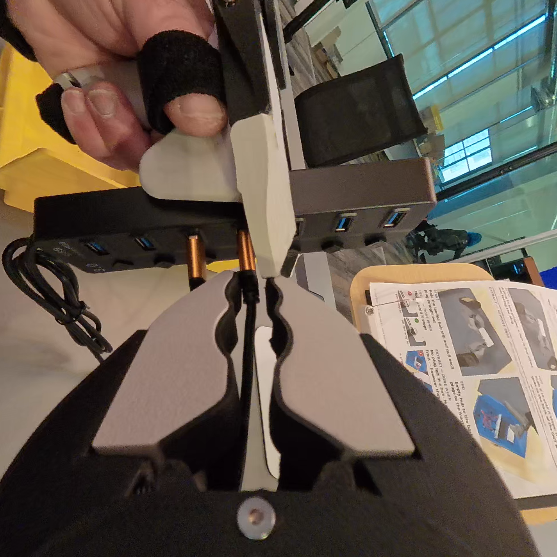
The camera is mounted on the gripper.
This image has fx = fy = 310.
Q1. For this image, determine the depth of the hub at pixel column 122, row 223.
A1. 126 mm

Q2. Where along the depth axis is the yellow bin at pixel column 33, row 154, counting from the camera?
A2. 209 mm

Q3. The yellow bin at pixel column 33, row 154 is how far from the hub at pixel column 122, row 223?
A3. 147 mm

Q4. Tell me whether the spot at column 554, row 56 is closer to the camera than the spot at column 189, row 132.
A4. no

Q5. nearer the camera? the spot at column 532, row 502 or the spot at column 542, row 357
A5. the spot at column 532, row 502

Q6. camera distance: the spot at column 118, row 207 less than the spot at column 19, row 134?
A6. yes

